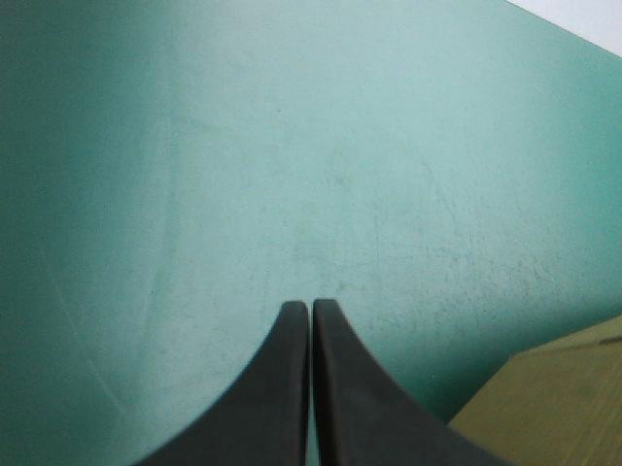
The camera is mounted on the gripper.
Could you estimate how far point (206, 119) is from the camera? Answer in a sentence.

Seen from the camera, point (206, 119) lies at a depth of 339 mm.

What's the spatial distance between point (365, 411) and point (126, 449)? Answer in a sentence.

The distance of point (365, 411) from point (126, 449) is about 227 mm.

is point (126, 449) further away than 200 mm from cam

Yes

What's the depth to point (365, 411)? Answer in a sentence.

By my estimate, point (365, 411) is 71 mm from the camera.

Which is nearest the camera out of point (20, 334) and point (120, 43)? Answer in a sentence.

Between point (20, 334) and point (120, 43), the one that comes first in depth is point (20, 334).

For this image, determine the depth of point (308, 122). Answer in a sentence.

The distance from the camera to point (308, 122) is 377 mm.

